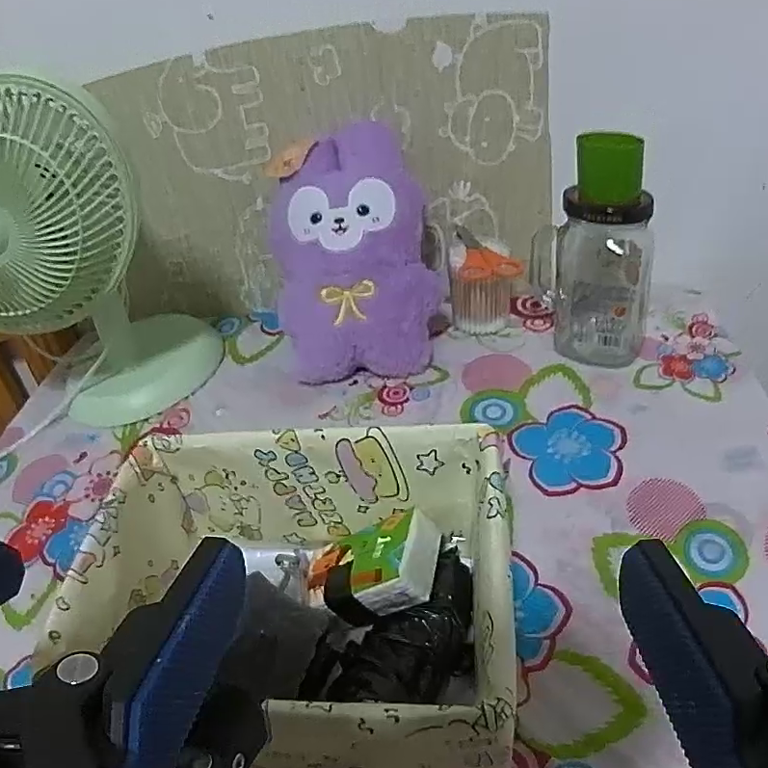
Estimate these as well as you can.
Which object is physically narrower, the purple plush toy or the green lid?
green lid
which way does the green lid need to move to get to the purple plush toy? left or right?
left
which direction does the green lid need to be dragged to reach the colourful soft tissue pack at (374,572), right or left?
left
